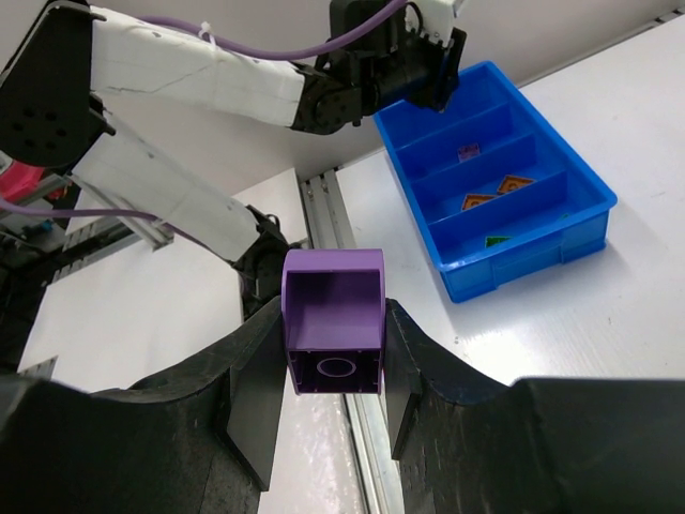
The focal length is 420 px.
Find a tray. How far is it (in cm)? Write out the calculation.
Position in the image: (535, 258)
Edge pixels: (411, 211), (569, 144)
Size in the image = √((569 − 411)² + (211 − 144)²) = 172 px
True size ≈ 19.8 cm
Distance from the camera = focal length × true size ÷ size in the image = 420 × 19.8 ÷ 172 = 48.3 cm
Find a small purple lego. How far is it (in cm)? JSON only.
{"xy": [469, 151], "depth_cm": 62.6}
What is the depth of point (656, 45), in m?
0.650
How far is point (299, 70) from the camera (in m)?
0.412
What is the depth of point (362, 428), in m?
0.473
